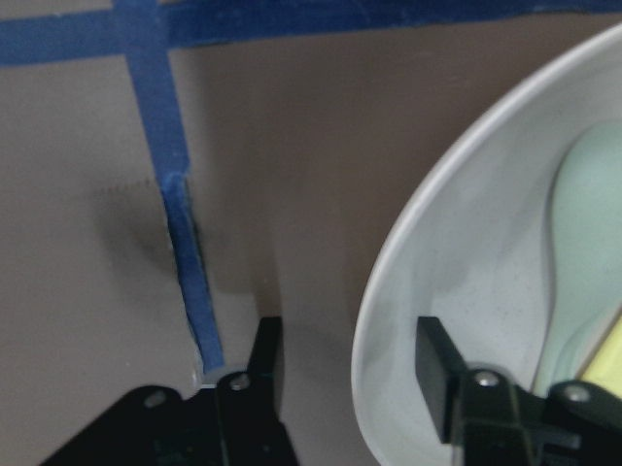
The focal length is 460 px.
Depth reading at pixel (393, 188)?
1: 6.7cm
2: 13.9cm
2
What's the distance to pixel (596, 168) from the camera position?
1: 65.6cm
2: 6.2cm
3: 13.6cm
4: 29.9cm
3
Am I right that pixel (124, 400) is closer to the camera than pixel (320, 156), or not?
1: No
2: Yes
2
Find the depth of pixel (255, 49).
1: 6.2cm
2: 11.5cm
2
What's the range from the camera to pixel (411, 164)?
1: 25.2cm
2: 13.6cm
2
Tell me if pixel (312, 141) is nearer to the camera than 8cm.
1: Yes
2: No
2
Can you measure pixel (255, 49) to pixel (411, 164)?
1: 24.9cm
2: 5.5cm
3: 11.7cm
2
